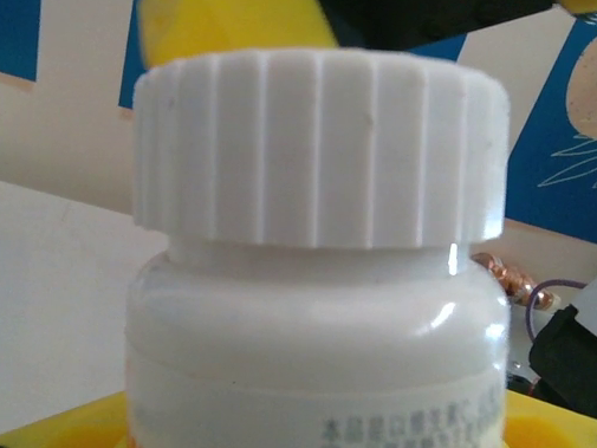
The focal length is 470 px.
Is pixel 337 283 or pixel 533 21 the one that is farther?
pixel 533 21

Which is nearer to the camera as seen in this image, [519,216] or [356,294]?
[356,294]

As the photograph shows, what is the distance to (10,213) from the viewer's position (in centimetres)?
55.2

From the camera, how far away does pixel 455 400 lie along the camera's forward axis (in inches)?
1.65

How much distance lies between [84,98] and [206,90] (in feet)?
2.191

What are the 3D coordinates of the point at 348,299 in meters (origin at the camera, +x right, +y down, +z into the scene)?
(0.004, 0.007, 0.041)

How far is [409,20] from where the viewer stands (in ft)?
0.469

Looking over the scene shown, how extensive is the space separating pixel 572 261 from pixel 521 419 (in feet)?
2.523

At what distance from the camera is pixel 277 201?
0.040 meters

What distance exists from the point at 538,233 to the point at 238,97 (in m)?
0.759

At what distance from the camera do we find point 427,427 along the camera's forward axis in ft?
0.132

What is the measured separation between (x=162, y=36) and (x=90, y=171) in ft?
2.074

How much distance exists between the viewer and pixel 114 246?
0.554 meters

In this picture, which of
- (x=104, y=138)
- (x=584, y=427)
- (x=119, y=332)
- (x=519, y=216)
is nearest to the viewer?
(x=584, y=427)

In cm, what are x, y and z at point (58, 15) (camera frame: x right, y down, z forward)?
(-30.5, -26.4, 58.2)

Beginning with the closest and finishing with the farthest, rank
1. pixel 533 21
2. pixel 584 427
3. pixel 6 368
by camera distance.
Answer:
pixel 584 427 < pixel 6 368 < pixel 533 21

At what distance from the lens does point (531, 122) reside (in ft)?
2.049

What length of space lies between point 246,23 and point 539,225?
697mm

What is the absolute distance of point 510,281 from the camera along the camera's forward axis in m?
0.687

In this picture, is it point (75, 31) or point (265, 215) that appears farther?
point (75, 31)

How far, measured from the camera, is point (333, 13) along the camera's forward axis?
13.0 cm

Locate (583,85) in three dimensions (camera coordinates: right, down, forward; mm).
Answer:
(372, -181, 601)

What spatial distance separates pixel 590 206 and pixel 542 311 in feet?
0.573
